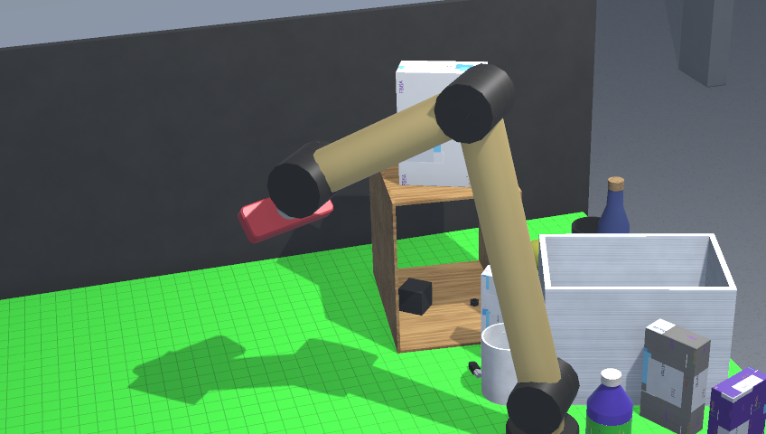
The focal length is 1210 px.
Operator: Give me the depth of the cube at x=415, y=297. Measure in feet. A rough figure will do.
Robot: 7
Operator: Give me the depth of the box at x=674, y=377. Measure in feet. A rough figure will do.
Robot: 6
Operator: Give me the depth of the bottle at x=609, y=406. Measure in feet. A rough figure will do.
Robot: 6
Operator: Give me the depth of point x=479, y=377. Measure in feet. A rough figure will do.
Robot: 7
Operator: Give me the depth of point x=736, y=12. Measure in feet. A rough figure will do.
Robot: 21
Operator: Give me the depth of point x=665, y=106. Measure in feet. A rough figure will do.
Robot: 17
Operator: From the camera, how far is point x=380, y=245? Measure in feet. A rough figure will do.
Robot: 7
